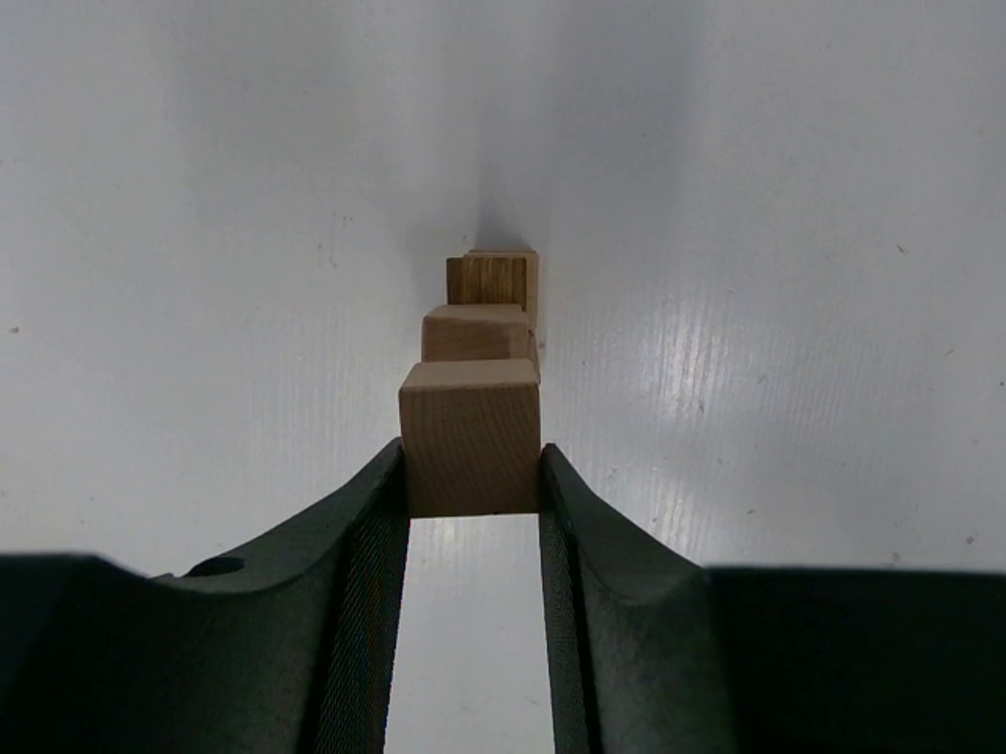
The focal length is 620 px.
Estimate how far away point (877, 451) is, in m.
0.316
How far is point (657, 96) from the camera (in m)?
0.281
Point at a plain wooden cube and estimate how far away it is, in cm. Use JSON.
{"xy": [469, 415], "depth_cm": 13.3}
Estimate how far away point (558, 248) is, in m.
0.298
